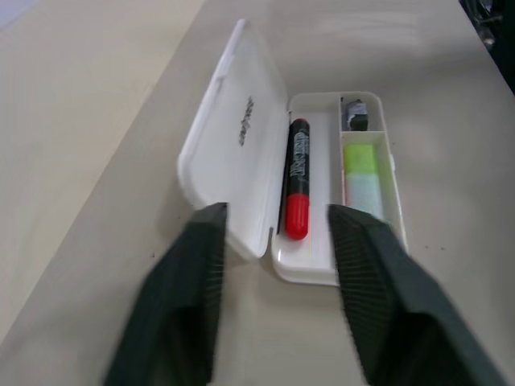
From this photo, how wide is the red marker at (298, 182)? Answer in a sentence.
The real width of the red marker at (298, 182) is roughly 16 mm.
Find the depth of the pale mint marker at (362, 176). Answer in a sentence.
Measured from the camera, the pale mint marker at (362, 176) is 245 mm away.
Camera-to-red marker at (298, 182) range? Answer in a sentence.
The camera sees the red marker at (298, 182) at a depth of 234 mm.
